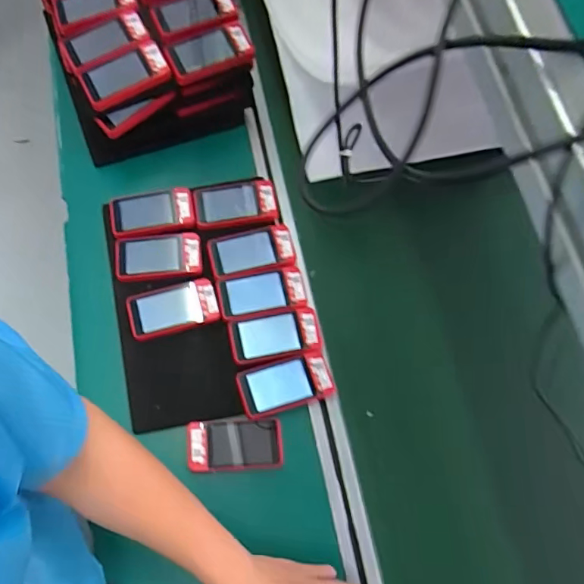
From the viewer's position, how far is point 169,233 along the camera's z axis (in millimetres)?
689

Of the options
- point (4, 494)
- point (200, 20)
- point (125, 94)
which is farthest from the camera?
point (200, 20)

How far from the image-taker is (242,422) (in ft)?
2.01

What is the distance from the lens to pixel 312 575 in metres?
0.50

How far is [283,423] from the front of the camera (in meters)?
0.62

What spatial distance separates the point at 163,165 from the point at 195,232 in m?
0.16

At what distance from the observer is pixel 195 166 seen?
809 mm

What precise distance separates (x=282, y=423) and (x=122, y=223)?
0.37 metres

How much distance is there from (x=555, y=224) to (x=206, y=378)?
1.536 feet

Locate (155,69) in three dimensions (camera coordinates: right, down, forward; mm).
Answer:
(-198, -305, 687)

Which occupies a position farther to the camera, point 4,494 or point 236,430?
point 236,430

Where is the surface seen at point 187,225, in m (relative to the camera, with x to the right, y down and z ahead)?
(-0.159, -0.093, 0.702)

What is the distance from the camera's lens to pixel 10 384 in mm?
275

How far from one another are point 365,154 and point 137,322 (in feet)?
1.18

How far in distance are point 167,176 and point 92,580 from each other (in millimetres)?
595

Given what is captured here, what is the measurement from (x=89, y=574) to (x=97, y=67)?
652mm

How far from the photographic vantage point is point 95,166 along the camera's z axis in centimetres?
74.8

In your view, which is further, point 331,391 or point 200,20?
point 200,20

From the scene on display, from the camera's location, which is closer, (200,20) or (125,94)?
(125,94)

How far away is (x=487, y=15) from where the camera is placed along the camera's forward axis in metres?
0.32

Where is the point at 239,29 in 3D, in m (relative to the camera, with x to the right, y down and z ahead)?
(-0.085, -0.374, 0.736)

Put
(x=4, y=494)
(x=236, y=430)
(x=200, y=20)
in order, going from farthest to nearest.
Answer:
1. (x=200, y=20)
2. (x=236, y=430)
3. (x=4, y=494)

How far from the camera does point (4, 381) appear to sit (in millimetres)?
271
